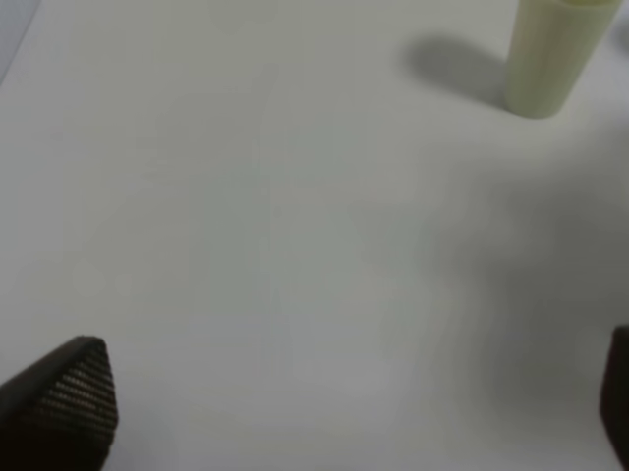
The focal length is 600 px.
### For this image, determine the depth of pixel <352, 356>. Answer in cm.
around 34.1 cm

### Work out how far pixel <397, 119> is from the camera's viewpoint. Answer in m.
around 0.466 m

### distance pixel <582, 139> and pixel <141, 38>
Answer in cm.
around 38.2 cm

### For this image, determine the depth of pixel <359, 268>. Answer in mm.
around 379 mm

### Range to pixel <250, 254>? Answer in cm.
around 38.7 cm

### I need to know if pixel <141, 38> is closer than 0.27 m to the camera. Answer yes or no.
no

